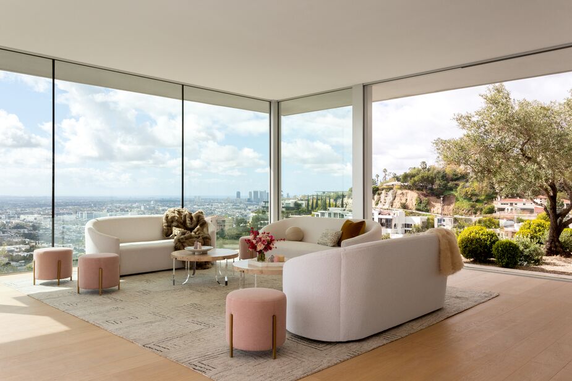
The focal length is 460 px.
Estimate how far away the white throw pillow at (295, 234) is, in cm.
751.2
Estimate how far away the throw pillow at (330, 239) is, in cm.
682.8
